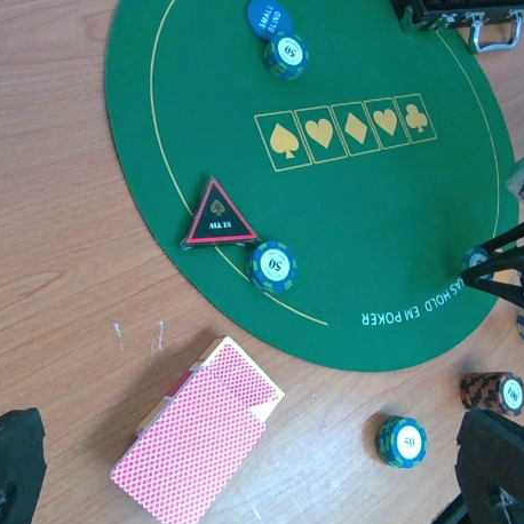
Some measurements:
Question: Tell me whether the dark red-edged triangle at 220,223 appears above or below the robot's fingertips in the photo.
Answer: Above.

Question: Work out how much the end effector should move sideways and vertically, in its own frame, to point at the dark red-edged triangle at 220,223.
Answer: Left 2.4 cm, down 4.0 cm.

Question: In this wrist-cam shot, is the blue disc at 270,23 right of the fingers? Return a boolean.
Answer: True

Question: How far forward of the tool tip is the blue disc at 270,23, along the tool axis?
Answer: 42.0 cm.

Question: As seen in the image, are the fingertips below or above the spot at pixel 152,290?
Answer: Below.

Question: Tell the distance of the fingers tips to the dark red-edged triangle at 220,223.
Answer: 27.2 cm.

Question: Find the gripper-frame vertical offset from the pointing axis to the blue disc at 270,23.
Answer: Up 11.3 cm.

